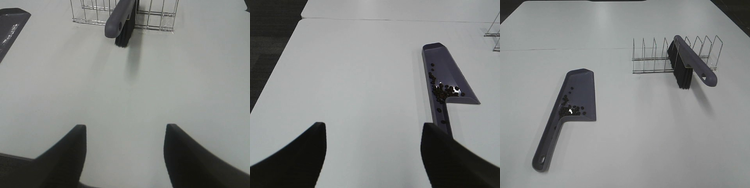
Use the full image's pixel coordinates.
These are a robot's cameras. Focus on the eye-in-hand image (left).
Query: On the wrist camera, does the arm need to shift up or down to be pointed dead at the brush at pixel (119, 19)?
Result: Up
Query: If I wanted my jaws lined up with the brush at pixel (119, 19), how far would I slide sideways?
Result: Left 5 mm
Query: Looking down the gripper's axis, how far ahead of the tips is the brush at pixel (119, 19)?
Result: 283 mm
